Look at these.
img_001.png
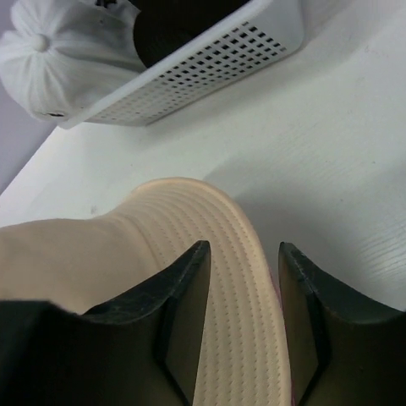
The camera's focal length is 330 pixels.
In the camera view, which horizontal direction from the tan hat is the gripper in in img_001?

right

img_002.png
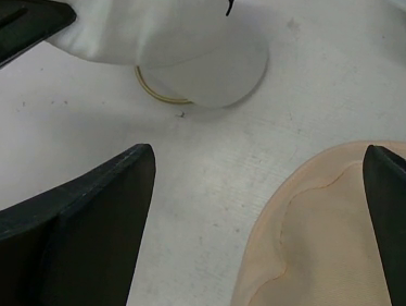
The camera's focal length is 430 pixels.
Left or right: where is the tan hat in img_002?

right

